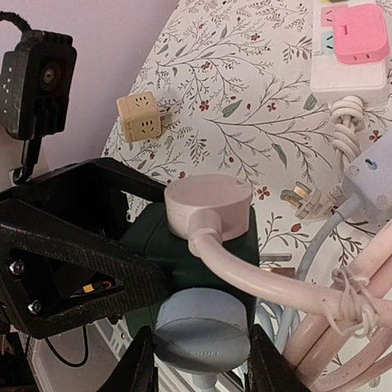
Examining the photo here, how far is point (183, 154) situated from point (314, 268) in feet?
0.771

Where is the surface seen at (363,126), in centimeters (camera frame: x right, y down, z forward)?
(16.2, -6.7, 23.0)

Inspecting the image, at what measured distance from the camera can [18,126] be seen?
0.363ft

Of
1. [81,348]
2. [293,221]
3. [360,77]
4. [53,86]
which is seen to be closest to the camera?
[53,86]

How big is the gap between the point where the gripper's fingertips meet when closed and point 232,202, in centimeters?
5.1

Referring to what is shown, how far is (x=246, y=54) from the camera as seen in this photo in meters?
0.352

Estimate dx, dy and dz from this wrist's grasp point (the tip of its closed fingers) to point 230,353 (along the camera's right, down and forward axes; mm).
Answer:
(9, 1, -10)

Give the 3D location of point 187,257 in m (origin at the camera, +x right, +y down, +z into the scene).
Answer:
(-0.003, 0.022, 0.098)

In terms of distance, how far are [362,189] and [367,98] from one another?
0.118m

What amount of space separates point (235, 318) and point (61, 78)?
0.442 ft

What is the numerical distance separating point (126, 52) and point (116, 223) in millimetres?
505

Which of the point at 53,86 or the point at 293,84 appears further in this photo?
the point at 293,84

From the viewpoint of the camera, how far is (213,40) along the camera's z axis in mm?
405

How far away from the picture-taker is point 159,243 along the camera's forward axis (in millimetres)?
104

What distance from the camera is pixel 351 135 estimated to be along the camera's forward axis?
0.215 metres

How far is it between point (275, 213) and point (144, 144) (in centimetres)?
26.7

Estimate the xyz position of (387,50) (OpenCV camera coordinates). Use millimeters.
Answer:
(173, -132, 187)

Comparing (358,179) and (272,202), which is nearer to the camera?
(358,179)

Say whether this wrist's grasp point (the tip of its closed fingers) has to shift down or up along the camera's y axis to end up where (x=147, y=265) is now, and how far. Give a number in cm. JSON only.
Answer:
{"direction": "up", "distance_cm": 2.8}

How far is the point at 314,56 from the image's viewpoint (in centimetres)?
24.8

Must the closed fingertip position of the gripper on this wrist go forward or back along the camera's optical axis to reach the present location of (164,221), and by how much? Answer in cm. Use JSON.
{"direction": "forward", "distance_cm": 2.5}

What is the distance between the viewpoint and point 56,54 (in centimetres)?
11.3

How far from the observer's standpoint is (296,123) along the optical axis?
28.3cm

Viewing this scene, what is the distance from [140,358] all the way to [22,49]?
0.131 metres

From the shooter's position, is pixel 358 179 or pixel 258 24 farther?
pixel 258 24

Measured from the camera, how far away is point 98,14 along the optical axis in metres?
0.464

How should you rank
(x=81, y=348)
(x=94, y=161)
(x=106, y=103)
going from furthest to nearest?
(x=106, y=103), (x=81, y=348), (x=94, y=161)
